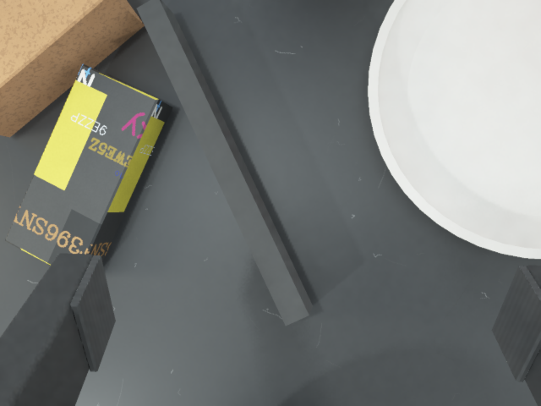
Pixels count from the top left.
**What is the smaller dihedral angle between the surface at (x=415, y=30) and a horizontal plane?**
~24 degrees.

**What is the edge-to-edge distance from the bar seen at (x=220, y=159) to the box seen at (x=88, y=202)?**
~0.008 metres.

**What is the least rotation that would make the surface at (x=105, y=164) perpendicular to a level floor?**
~90 degrees.

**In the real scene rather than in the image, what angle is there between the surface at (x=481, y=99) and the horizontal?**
~0 degrees.

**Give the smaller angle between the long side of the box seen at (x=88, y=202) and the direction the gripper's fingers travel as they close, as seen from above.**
~66 degrees.

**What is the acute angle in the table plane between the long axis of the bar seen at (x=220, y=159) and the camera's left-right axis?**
~64 degrees.

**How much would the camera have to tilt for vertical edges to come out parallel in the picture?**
~81 degrees.

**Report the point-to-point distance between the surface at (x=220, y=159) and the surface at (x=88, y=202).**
~0.060 metres.

